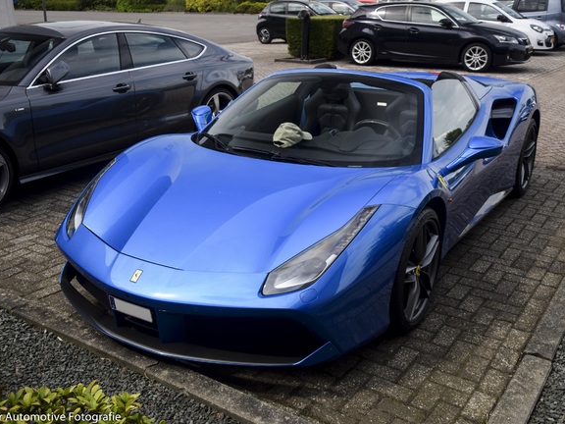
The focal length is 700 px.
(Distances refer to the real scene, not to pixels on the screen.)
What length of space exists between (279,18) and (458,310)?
18.9 metres

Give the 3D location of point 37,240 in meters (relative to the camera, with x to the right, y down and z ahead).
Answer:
(-1.86, 0.22, 5.29)

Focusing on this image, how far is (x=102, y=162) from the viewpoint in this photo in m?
7.28

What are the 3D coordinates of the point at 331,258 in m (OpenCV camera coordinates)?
(0.23, 0.22, 3.29)

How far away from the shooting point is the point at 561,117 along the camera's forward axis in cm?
1034

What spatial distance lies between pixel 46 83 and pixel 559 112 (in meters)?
7.87

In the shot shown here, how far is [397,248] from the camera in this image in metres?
3.58

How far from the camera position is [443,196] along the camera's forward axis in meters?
4.16

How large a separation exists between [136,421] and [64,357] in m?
1.79

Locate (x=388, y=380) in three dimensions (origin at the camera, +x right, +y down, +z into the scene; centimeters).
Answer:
(53, 84, 349)

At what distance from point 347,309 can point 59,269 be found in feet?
7.71

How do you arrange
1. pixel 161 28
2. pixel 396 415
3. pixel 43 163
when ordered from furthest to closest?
pixel 161 28 → pixel 43 163 → pixel 396 415

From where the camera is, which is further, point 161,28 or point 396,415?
point 161,28

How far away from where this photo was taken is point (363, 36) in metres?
16.6

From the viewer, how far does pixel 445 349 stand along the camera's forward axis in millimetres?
3777

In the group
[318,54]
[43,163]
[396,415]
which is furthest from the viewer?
[318,54]

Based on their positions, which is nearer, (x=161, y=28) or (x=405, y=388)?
(x=405, y=388)

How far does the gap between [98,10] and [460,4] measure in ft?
114

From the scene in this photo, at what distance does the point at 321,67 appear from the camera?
5195 millimetres

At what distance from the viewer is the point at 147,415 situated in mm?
3199

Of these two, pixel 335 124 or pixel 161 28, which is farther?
pixel 161 28

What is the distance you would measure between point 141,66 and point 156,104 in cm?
42

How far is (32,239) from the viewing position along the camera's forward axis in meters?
5.32
